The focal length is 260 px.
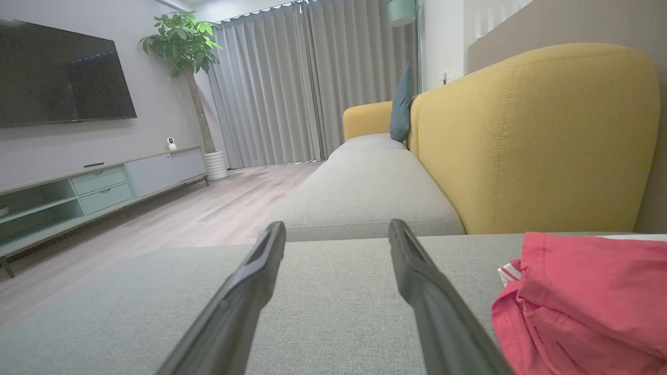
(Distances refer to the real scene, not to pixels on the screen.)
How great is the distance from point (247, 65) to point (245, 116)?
2.301ft

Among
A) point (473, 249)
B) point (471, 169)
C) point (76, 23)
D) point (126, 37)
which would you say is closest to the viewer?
point (473, 249)

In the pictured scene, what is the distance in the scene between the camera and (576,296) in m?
0.182

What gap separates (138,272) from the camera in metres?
0.482

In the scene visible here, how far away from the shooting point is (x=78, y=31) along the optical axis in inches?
80.97

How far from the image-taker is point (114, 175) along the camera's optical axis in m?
2.042

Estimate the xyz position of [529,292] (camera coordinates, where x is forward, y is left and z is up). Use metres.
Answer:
(0.196, -0.152, -0.066)

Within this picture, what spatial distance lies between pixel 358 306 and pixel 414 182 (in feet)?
2.092

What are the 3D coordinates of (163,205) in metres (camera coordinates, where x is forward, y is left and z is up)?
(2.505, 1.674, 0.024)

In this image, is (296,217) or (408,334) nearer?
(408,334)

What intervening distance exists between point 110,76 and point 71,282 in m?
2.004

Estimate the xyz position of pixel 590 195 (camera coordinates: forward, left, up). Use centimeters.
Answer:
(47.5, -49.2, 2.6)

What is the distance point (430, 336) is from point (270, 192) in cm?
245.1

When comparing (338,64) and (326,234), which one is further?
(338,64)

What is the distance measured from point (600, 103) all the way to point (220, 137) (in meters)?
4.243

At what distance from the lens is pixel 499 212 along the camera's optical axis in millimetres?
534

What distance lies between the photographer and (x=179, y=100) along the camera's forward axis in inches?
124.38

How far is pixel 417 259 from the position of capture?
0.088 meters

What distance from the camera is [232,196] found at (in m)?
2.467

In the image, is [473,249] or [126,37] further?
[126,37]

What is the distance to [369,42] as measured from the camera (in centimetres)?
329.9

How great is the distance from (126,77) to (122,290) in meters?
3.065

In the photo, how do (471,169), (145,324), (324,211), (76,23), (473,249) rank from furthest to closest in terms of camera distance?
(76,23)
(324,211)
(471,169)
(473,249)
(145,324)
